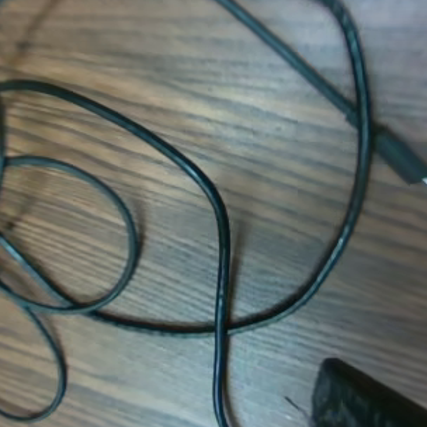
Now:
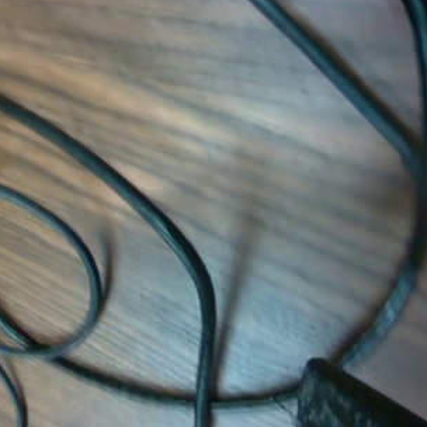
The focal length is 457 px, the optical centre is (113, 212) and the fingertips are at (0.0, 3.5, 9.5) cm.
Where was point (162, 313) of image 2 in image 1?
[185, 258]
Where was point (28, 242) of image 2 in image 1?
[75, 215]
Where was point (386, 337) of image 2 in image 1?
[345, 247]
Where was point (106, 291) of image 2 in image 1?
[139, 246]
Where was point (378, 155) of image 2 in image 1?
[331, 118]
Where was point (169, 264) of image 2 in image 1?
[191, 217]
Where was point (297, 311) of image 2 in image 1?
[286, 239]
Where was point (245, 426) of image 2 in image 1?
[253, 342]
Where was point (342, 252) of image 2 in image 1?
[313, 190]
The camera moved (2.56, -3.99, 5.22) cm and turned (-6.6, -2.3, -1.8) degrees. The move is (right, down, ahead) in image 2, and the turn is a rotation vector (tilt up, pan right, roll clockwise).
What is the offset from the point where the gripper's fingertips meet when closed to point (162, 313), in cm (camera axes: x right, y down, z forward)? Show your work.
Same point in image 1: (185, 258)
Lens distortion: small
Without the rotation = (185, 258) rotated by (6.6, 2.3, 1.8) degrees = (203, 208)
Disparity in y = 208 - 313 = -105 px
Pixels from centre = 208 - 212 = -4 px
Depth = (focal length * move down - pixels from centre * move ahead) / disparity = (457 * (-3.99) - (-4) * 5.22) / (-105) = (-1823.43 - (-20.88)) / (-105) = -1802.55 / (-105) = 17.2 cm
Right of the camera = (x - centre x) * depth / focal length = (162 - 113) * 17.2 / 457 = 1.8 cm
Down from the camera = (y - centre y) * depth / focal length = (313 - 212) * 17.2 / 457 = 3.8 cm
Offset = (right, down, depth) - fingertips = (1.8, 3.8, 17.2) - (0.0, 3.5, 9.5) = (1.8, 0.3, 7.7) cm
Between the fingers? no
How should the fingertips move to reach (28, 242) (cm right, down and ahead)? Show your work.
Same point in image 1: (75, 215)
Lens distortion: small
Without the rotation = (75, 215) rotated by (6.6, 2.3, 1.8) degrees = (94, 161)
Disparity in y = 161 - 242 = -81 px
Pixels from centre = 161 - 212 = -51 px
Depth = (focal length * move down - pixels from centre * move ahead) / disparity = (457 * (-3.99) - (-51) * 5.22) / (-81) = (-1823.43 - (-266.22)) / (-81) = -1557.21 / (-81) = 19.2 cm
Right of the camera = (x - centre x) * depth / focal length = (28 - 113) * 19.2 / 457 = -3.6 cm
Down from the camera = (y - centre y) * depth / focal length = (242 - 212) * 19.2 / 457 = 1.3 cm
Offset = (right, down, depth) - fingertips = (-3.6, 1.3, 19.2) - (0.0, 3.5, 9.5) = (-3.6, -2.2, 9.7) cm
Between the fingers? no
